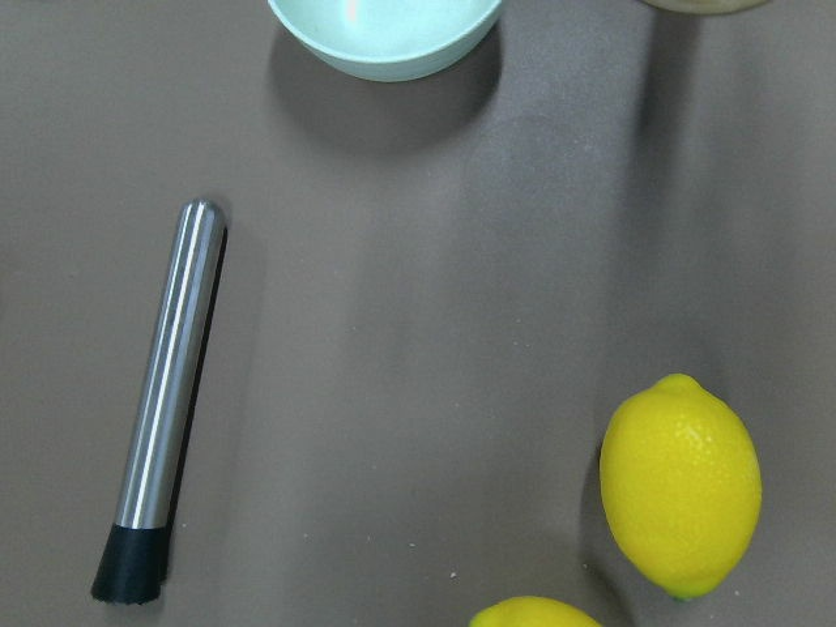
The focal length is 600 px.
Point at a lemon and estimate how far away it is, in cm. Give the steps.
Location: (681, 473)
Edge pixels: (618, 545), (741, 422)
Span in the image = √((741 - 618)² + (545 - 422)²) = 174 px
Actual span ≈ 7.3 cm
Distance = focal length · actual span / span in the image = 600 · 7.3 / 174 = 25.2 cm
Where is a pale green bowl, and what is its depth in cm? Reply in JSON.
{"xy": [375, 39], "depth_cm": 34.6}
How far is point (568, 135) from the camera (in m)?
0.330
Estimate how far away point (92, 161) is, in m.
0.360
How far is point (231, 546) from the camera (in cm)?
31.4
